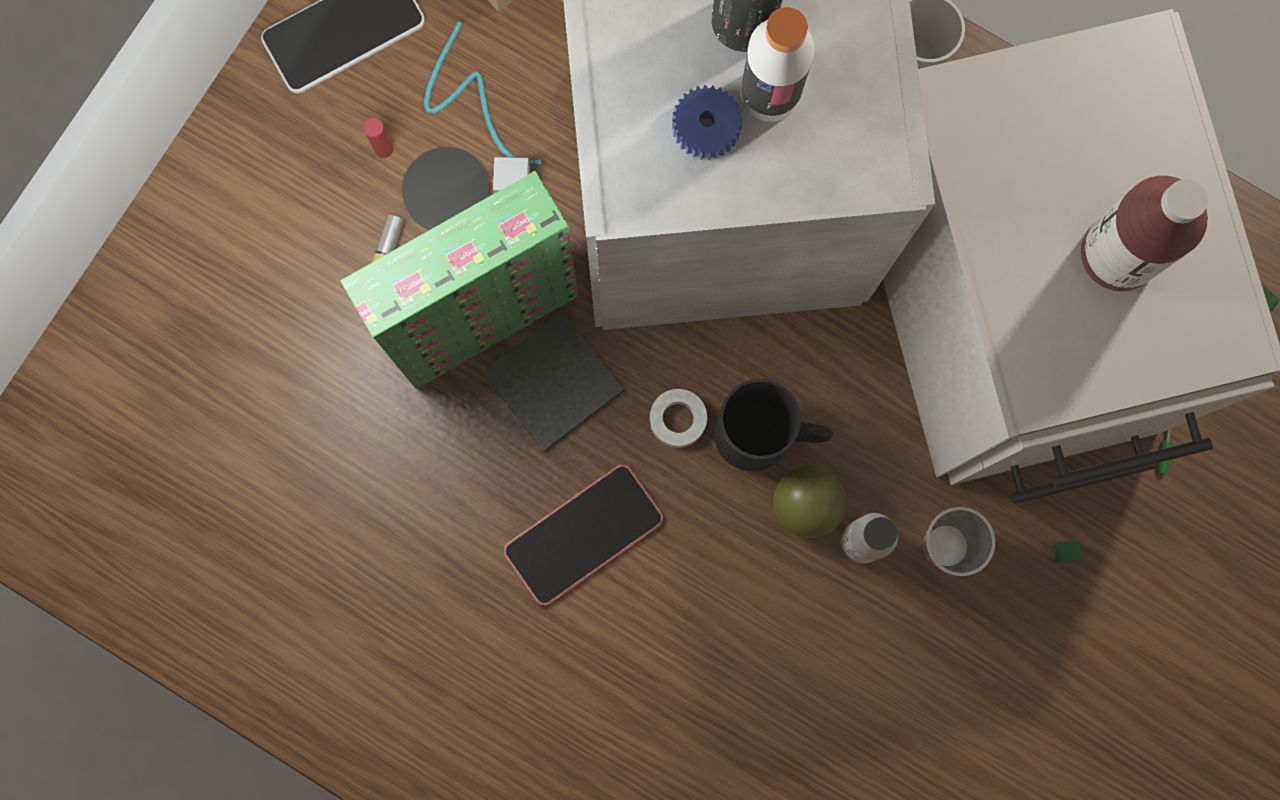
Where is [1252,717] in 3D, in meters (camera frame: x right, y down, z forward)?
(0.608, 0.315, 1.679)

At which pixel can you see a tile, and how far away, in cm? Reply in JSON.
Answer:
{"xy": [552, 381], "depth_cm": 171.4}

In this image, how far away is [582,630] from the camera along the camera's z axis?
168.7 cm

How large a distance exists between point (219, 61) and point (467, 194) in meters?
0.293

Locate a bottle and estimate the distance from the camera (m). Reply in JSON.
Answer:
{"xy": [869, 538], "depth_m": 1.573}

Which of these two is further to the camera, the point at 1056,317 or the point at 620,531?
the point at 620,531

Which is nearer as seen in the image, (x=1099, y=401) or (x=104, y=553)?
(x=1099, y=401)

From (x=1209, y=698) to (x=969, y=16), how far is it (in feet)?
3.818

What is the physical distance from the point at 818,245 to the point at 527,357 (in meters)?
0.391

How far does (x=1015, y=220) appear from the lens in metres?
1.413

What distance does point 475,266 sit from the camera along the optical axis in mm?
1440

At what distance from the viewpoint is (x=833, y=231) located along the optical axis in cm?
140.1

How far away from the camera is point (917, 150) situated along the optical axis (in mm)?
1362

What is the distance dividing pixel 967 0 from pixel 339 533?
131.0cm

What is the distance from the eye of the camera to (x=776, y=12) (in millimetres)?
1226

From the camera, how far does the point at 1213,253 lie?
1.410 meters

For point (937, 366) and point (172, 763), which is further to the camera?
point (172, 763)

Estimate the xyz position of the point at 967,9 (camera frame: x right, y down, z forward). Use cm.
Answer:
(47.8, -56.9, 246.7)

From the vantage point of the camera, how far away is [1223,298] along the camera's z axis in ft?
4.608
